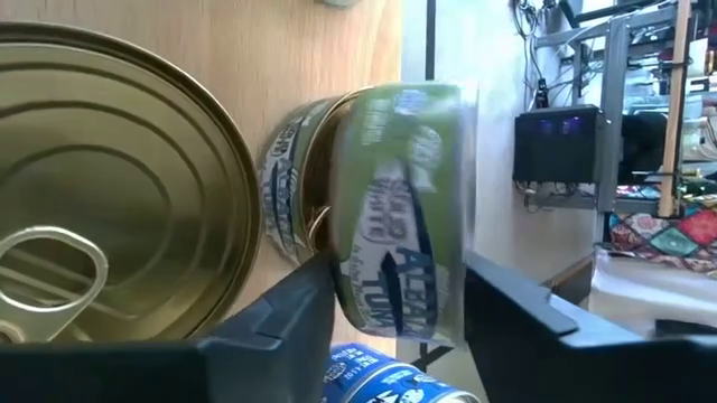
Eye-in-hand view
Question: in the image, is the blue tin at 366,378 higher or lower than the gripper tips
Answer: Lower

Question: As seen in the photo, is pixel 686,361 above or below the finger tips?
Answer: Below

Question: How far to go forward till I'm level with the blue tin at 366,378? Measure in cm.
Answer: 2.2

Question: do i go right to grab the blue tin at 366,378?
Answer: No

